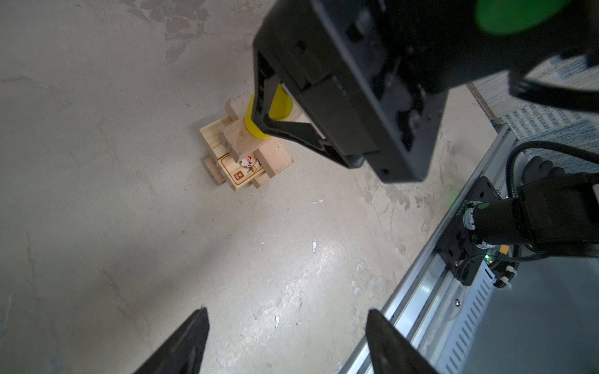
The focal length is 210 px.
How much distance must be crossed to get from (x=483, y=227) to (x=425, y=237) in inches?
3.28

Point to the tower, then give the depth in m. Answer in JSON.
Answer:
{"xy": [246, 146], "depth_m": 0.165}

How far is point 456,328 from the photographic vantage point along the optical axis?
287 mm

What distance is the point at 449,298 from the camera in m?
0.295

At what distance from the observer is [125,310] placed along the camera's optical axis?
0.171 metres

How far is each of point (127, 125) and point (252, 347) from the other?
23.2cm

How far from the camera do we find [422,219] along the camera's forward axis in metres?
0.317

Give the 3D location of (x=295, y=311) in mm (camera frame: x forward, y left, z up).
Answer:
(218, -8, -128)

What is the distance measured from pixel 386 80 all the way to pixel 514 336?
1.598 feet

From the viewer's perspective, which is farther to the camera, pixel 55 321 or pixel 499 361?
pixel 499 361

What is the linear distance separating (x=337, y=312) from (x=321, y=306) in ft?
0.069

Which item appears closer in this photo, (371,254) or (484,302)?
(371,254)

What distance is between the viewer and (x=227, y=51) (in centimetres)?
26.6

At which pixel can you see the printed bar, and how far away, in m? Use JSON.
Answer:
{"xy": [241, 173], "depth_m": 0.188}

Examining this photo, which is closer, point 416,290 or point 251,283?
point 251,283

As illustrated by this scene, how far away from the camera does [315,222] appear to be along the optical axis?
0.824ft

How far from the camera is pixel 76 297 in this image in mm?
163

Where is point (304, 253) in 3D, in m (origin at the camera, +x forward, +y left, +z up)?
(0.237, -0.019, -0.077)

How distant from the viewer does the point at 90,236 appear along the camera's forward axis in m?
0.174
